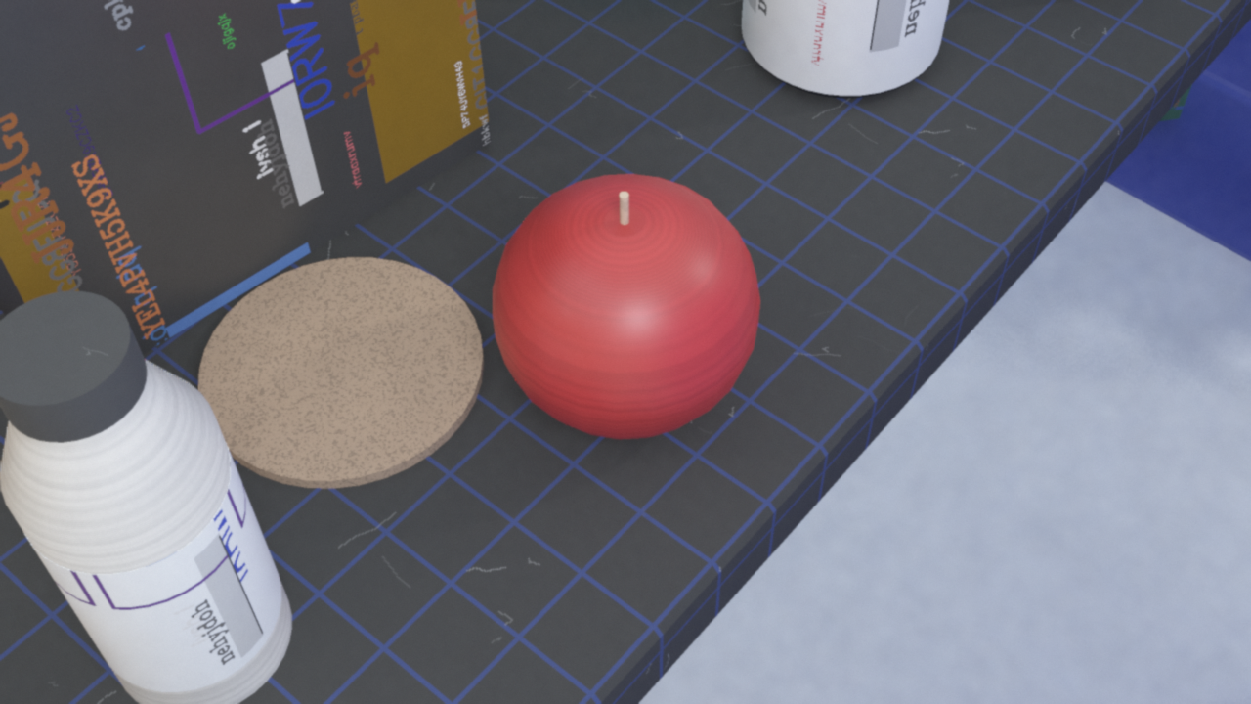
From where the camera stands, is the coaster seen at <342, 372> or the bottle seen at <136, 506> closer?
The bottle is the nearer one.
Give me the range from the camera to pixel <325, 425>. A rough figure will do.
44 centimetres, roughly.
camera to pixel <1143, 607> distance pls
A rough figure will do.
About 139 centimetres from the camera.
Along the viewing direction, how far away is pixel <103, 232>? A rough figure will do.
Roughly 42 centimetres.
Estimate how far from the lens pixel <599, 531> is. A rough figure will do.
Looks like 42 centimetres.
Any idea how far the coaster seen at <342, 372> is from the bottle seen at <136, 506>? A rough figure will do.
Best guess: 14 centimetres.
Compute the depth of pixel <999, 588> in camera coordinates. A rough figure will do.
Estimated at 140 centimetres.
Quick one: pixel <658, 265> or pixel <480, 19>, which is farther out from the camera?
The farther one is pixel <480, 19>.
